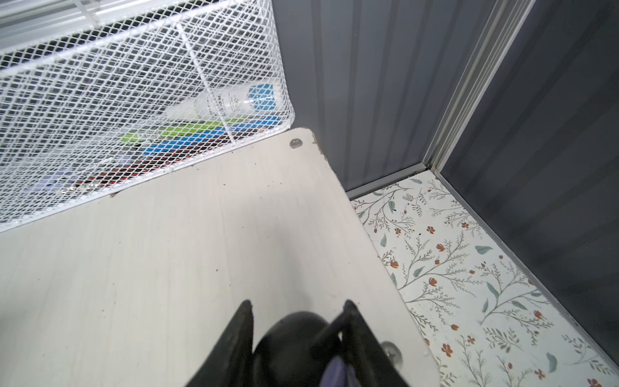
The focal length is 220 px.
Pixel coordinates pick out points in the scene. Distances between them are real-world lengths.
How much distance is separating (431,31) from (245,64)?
12.71 inches

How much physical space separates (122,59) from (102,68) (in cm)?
2.0

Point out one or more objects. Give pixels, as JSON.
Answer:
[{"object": "white mesh basket", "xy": [134, 100]}]

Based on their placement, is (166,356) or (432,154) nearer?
(166,356)

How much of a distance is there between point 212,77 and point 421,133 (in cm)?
50.5

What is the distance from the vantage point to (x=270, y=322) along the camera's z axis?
0.126 meters

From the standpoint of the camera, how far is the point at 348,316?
8.3 cm

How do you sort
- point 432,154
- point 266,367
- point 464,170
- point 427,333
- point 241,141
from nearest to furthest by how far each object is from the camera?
point 266,367, point 241,141, point 427,333, point 464,170, point 432,154

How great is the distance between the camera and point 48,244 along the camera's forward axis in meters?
0.179

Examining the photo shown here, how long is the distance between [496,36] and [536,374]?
1.697 ft

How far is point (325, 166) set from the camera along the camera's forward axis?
0.184 meters

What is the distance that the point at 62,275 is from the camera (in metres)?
0.162

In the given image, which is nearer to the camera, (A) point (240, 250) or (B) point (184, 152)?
(A) point (240, 250)

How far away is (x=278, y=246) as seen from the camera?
0.496 feet

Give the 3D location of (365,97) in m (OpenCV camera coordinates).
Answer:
(0.119, -0.152, 0.387)

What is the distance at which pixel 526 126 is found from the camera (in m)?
0.378

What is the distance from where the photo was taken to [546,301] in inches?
15.37

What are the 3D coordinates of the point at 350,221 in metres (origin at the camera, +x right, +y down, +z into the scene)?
(0.037, 0.022, 0.154)
